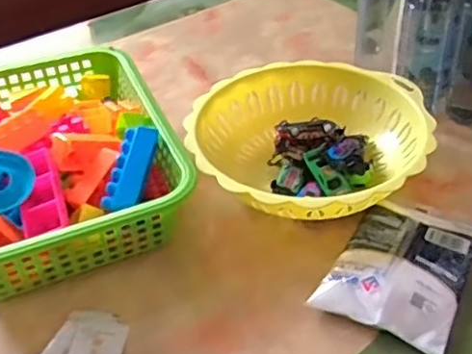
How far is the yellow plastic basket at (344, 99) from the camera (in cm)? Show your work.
Edge pixels: (184, 140), (436, 140)
Physical size ≈ 26.7 cm
Size in pixels = 436 - 184 = 252 px
Focal length ≈ 630 px
Distance = focal length × physical size / size in pixels = 630 × 26.7 / 252 = 66.8 cm
